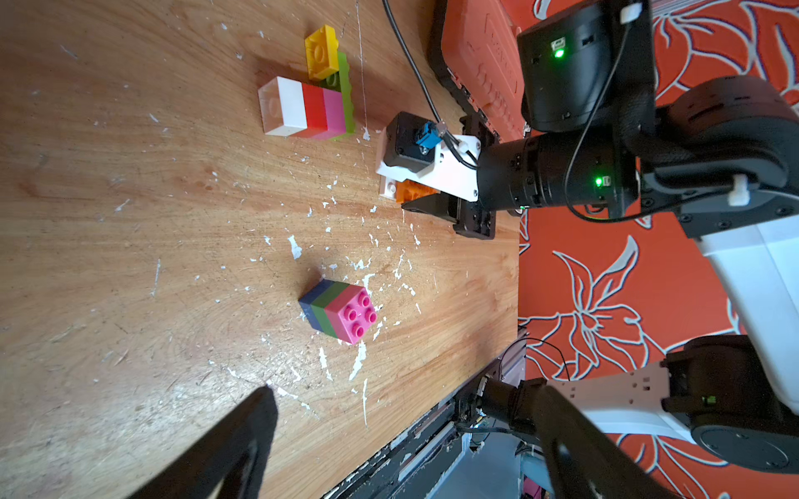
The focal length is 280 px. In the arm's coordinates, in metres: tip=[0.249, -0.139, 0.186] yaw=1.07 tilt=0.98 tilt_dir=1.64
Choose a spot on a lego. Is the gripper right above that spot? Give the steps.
Lego: at (320, 44)
Where the gripper would land: (219, 317)
Offset right in the picture ~ 0.071 m
Offset up in the picture ~ 0.210 m
Picture right, in the arm's axes = (cos(yaw), sin(yaw)) = (cos(1.07), sin(1.07)) = (0.480, 0.877)
Picture up, in the arm's axes = (-sin(yaw), cos(yaw)) = (-0.877, 0.480)
Move = offset right * picture right + offset up * picture up = 0.071 * (0.480, 0.877) + 0.210 * (-0.877, 0.480) = (-0.150, 0.163) m
Target = tip + move = (0.249, -0.139) + (-0.150, 0.163) = (0.099, 0.024) m
Length of the move = sqrt((-0.150)**2 + 0.163**2) = 0.222 m
Lined up (within 0.02 m)? 0.222 >= 0.02, so no
